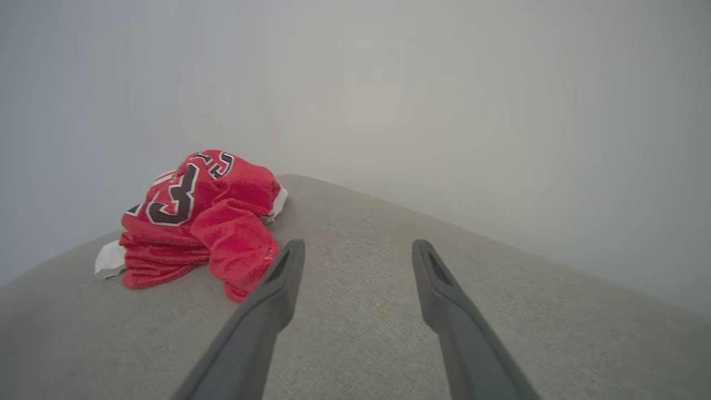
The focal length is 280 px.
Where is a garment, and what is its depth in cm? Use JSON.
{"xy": [196, 224], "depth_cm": 27.8}
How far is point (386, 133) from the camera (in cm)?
53.4
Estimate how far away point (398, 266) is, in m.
0.284
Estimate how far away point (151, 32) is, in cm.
69.1
